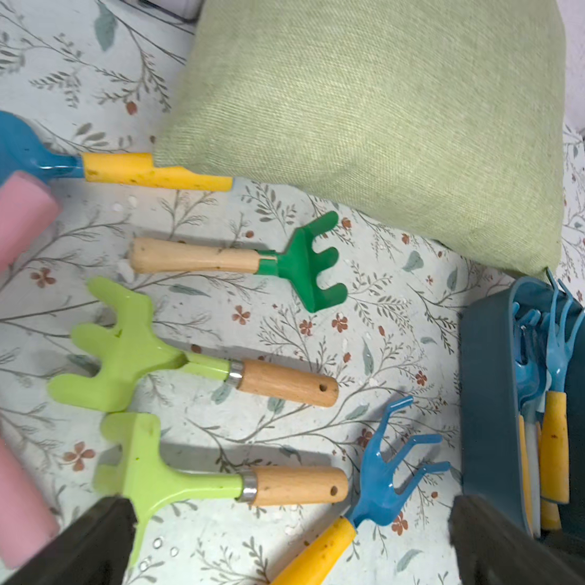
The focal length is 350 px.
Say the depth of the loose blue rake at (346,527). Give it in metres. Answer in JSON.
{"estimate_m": 0.257}
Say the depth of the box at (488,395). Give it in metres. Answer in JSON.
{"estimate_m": 0.334}
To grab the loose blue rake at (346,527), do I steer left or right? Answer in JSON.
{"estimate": "right"}
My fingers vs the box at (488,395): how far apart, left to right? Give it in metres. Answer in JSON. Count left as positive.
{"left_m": -0.179}
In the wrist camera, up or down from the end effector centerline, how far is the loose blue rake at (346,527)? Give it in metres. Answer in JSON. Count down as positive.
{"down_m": 0.157}
